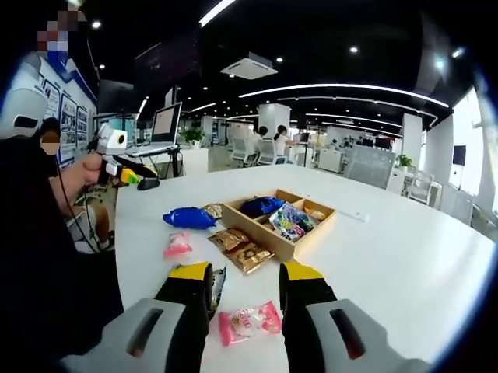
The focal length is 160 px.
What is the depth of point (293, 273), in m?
0.09
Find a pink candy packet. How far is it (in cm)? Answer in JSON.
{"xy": [179, 245], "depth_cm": 25.5}
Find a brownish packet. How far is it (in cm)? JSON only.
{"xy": [250, 256], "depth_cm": 25.5}
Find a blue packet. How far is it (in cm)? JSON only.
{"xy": [194, 217], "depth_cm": 32.6}
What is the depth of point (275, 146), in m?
3.07
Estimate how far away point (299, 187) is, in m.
0.68
